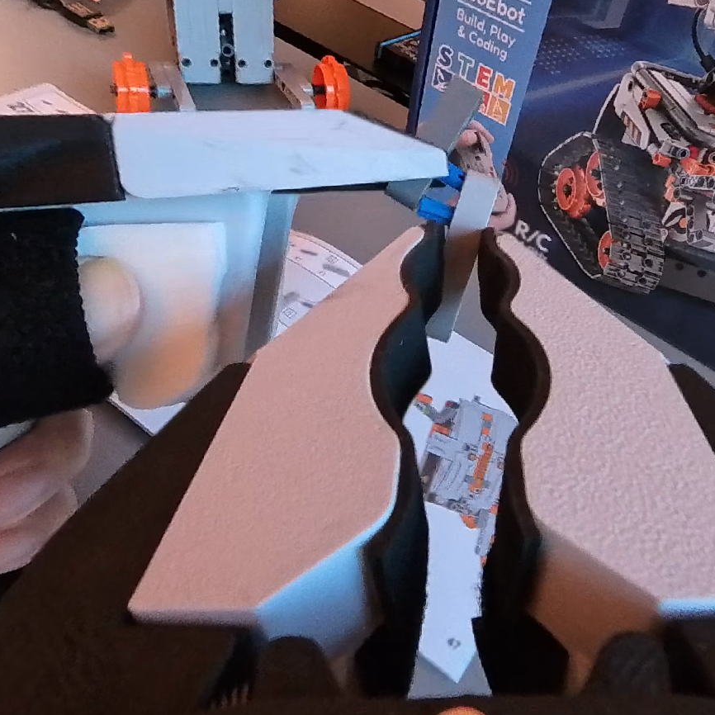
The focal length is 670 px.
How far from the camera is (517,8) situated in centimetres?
27.4

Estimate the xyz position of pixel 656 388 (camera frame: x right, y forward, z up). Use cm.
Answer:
(4.2, 8.5, -0.4)

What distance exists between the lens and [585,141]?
0.935 feet

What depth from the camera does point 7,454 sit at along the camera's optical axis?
0.17m

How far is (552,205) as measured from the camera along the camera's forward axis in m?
0.32

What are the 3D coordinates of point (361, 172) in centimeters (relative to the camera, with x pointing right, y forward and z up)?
(0.3, 13.6, 3.9)

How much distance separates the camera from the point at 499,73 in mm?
299

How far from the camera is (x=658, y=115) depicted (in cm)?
25.5

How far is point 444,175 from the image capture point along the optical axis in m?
0.14

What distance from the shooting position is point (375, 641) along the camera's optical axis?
21.8 cm

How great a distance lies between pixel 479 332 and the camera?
310 millimetres
